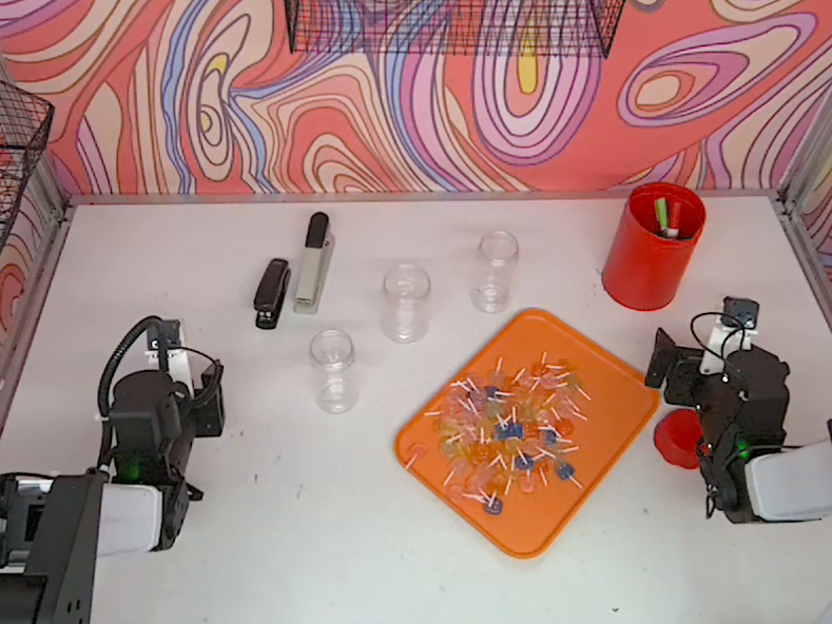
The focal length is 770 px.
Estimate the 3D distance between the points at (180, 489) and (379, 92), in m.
0.64
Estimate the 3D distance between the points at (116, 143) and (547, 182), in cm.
67.7
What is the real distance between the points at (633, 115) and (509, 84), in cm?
19.8
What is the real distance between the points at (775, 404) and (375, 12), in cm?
67.5
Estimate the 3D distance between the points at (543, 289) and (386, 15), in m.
0.44
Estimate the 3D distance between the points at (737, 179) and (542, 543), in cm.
71.5
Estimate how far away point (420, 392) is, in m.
1.00
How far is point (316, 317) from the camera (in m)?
1.08
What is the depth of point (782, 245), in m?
1.18
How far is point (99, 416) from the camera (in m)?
0.71
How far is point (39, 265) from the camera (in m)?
1.20
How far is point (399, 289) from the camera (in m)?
1.00
